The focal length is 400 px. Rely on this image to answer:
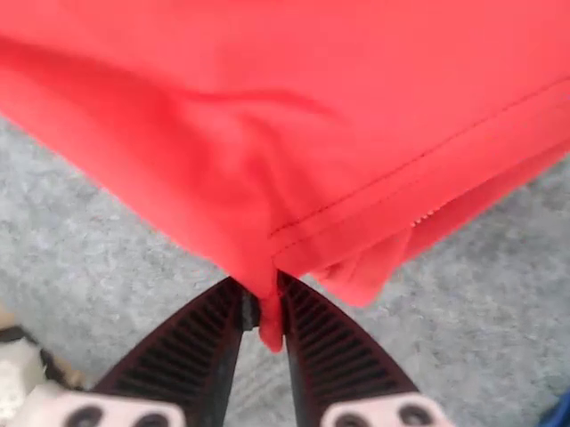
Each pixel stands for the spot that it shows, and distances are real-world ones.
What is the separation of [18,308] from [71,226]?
0.190ft

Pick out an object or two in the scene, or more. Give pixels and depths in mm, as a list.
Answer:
- red shirt (294,115): 125 mm

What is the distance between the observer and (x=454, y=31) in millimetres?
111

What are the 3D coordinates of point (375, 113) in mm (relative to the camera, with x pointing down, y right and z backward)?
(-31, 25, -124)

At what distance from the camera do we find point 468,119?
0.400 feet

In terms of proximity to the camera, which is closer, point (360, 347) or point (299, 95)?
point (360, 347)

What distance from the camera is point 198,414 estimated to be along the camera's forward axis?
0.250 ft

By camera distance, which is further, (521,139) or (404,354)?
(404,354)

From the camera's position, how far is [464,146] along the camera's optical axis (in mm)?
125

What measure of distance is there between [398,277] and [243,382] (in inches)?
3.81

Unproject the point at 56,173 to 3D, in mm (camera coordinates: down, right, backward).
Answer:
(-15, -89, -152)

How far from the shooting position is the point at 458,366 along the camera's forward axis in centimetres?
17.9

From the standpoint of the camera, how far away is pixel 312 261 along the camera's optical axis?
13.7 cm

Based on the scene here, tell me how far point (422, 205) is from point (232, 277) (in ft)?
0.216

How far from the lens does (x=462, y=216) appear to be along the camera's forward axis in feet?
0.442

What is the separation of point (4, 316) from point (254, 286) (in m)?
0.142

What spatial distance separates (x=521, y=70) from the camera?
4.50 inches
